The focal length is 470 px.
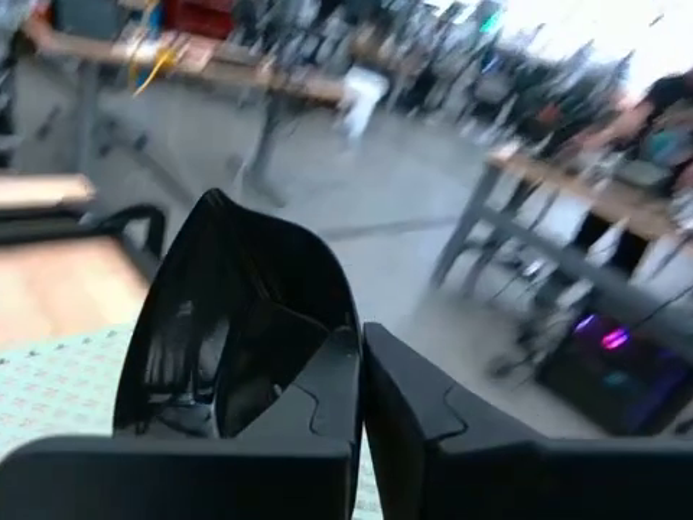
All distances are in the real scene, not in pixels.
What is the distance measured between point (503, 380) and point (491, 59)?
3.178m

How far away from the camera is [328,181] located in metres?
3.567

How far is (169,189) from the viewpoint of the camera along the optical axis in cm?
258.9

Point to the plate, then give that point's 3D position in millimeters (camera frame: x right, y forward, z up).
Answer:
(241,318), at (-32, 141, -18)

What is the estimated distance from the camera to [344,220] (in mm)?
3075

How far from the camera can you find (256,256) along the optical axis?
0.135 metres

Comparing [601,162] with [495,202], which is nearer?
[601,162]

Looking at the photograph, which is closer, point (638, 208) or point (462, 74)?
point (638, 208)

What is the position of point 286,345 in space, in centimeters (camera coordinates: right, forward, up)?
(-1.7, 13.3, -2.5)

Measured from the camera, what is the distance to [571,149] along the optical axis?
2.671 metres

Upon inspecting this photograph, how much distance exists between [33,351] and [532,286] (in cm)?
294.4

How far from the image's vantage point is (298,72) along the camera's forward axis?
3.100 m

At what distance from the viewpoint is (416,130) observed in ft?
15.231

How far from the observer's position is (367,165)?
4180 millimetres

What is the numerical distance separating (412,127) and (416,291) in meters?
2.477

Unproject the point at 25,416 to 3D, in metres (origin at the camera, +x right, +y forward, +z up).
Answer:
(-0.171, 0.233, -0.084)

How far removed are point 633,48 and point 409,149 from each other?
1845 mm

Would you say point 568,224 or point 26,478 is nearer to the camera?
point 26,478
